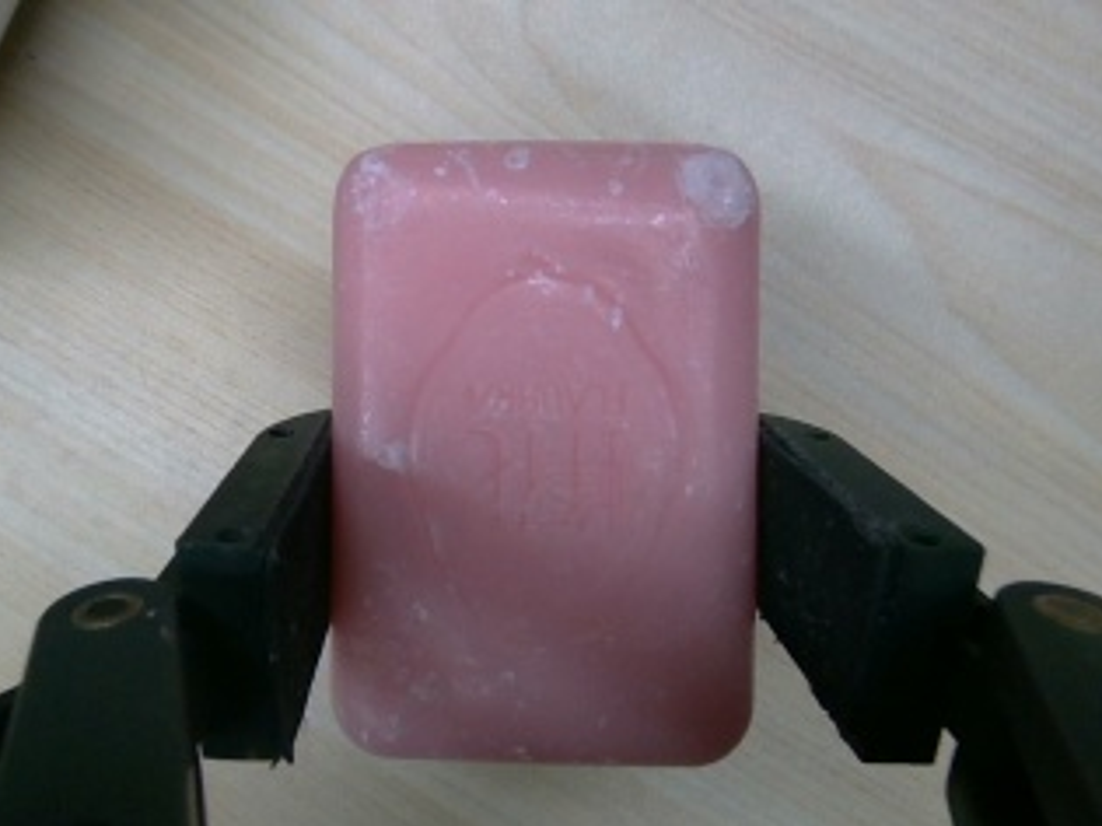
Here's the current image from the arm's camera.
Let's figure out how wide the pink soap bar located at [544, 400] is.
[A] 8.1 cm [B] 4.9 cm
[B]
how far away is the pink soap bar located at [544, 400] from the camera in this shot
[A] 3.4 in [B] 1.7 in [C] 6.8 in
[A]
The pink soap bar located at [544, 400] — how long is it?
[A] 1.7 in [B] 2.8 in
[B]
